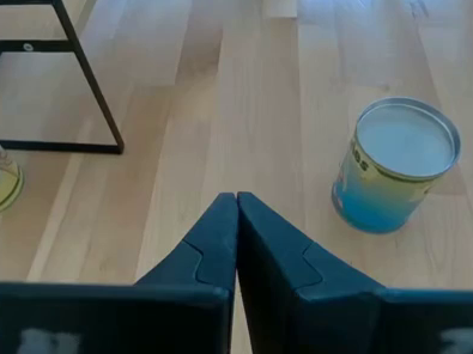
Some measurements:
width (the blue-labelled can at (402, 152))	6.2 centimeters
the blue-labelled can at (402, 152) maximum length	11.2 centimeters
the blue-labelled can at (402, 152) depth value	26.3 centimeters
